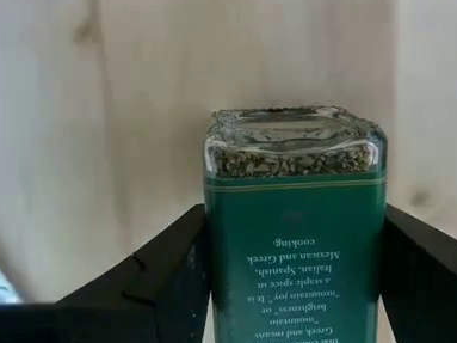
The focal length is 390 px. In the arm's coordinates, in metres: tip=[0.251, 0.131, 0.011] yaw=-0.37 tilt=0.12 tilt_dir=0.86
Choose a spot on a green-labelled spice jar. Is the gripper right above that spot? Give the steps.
Green-labelled spice jar: pixel (294, 233)
Spot straight below the gripper: (299, 224)
Offset right in the picture: about -0.004 m
Offset up in the picture: about 0.008 m (as if seen from straight overhead; perspective puts the point's pixel below the landing spot)
Picture right, in the arm's axes = (cos(yaw), sin(yaw)) = (cos(-0.37), sin(-0.37)) = (0.932, -0.362)
Picture up, in the arm's axes = (-sin(yaw), cos(yaw)) = (0.362, 0.932)
Move = offset right * picture right + offset up * picture up = -0.004 * (0.932, -0.362) + 0.008 * (0.362, 0.932) = (-0.001, 0.009) m
New position = tip + move = (0.251, 0.131) + (-0.001, 0.009) = (0.250, 0.140) m
Length of the move = sqrt((-0.001)^2 + 0.009^2) = 0.009 m
Lined up (within 0.02 m)? 0.009 < 0.02, so yes
